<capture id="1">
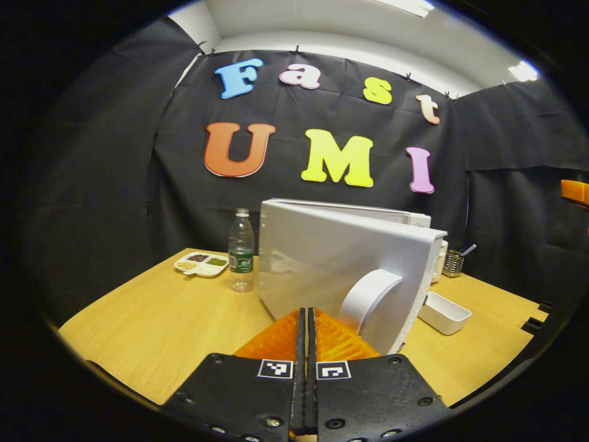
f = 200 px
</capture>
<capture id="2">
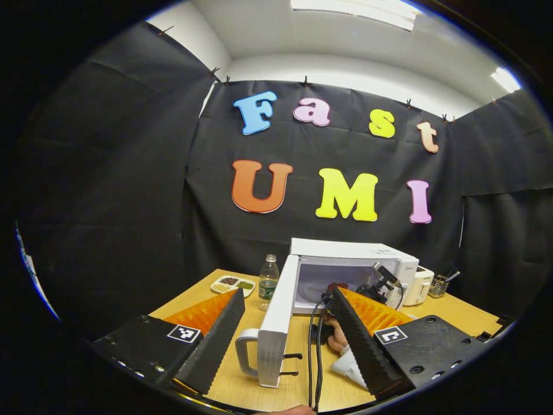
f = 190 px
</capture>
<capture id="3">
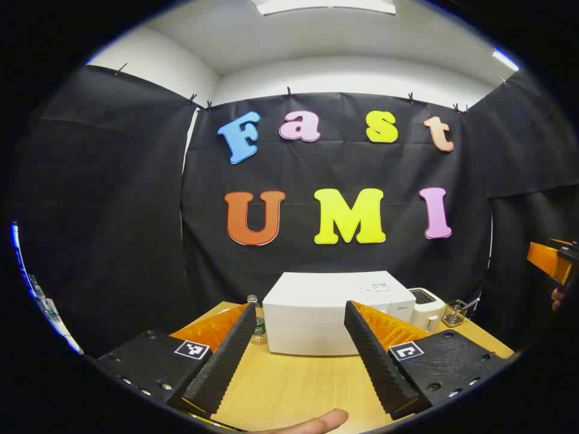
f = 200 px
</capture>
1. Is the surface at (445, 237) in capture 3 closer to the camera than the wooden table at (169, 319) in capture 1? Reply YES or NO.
NO
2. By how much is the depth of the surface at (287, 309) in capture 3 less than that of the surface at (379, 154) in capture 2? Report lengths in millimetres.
495 mm
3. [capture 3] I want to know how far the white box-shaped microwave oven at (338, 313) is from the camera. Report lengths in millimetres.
390 mm
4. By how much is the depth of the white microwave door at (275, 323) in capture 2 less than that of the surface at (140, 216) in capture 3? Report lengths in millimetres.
538 mm
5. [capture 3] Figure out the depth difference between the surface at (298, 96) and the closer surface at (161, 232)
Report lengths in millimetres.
149 mm
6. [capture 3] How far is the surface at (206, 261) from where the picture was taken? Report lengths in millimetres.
907 mm
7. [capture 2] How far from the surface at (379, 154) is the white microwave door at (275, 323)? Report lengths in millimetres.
1077 mm
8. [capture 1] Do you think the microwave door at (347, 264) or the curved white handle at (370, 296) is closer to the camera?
the curved white handle
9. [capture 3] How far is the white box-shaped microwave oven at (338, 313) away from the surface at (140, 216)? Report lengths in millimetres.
897 mm
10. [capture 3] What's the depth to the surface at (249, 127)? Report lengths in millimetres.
958 mm
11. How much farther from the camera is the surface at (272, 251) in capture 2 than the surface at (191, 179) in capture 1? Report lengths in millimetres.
140 mm
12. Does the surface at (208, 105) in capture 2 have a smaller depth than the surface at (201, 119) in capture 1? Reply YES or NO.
NO
